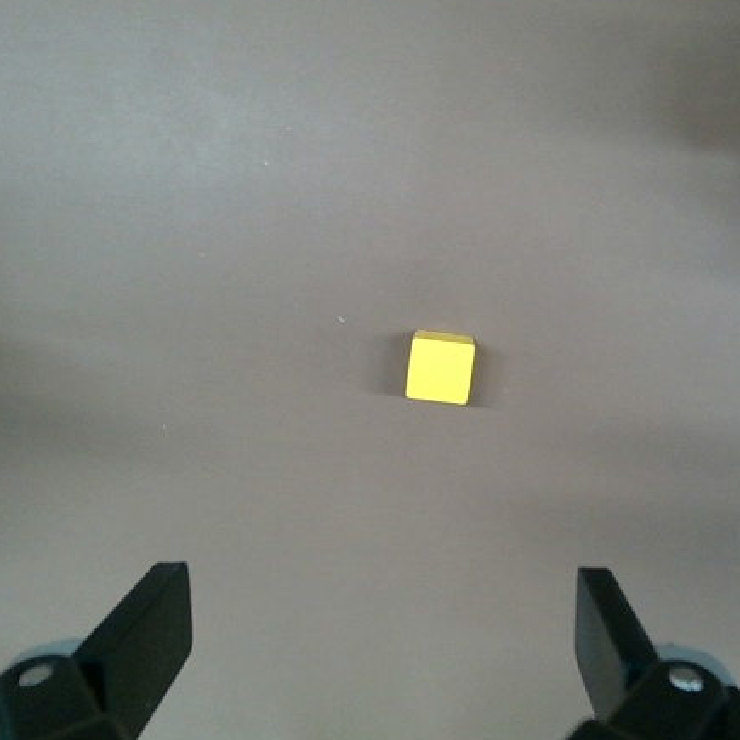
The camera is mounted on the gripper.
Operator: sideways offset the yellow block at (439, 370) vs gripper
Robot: right by 2.0 centimetres
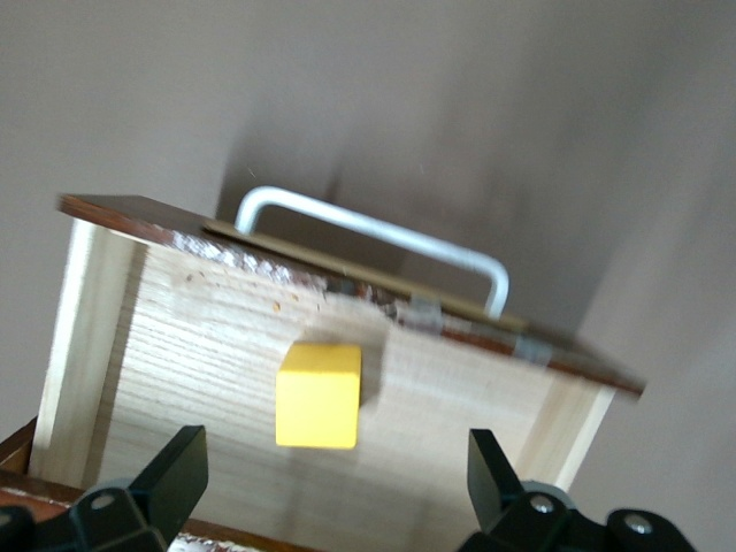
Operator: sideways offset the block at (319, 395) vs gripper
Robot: left by 1.9 centimetres
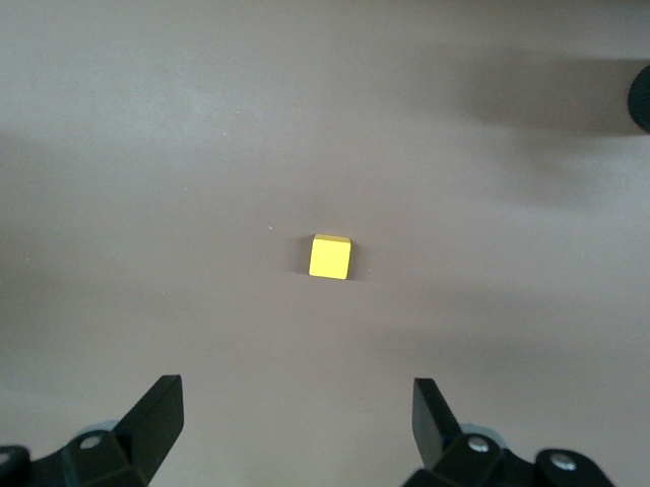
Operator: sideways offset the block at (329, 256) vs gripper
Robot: right by 1.7 centimetres
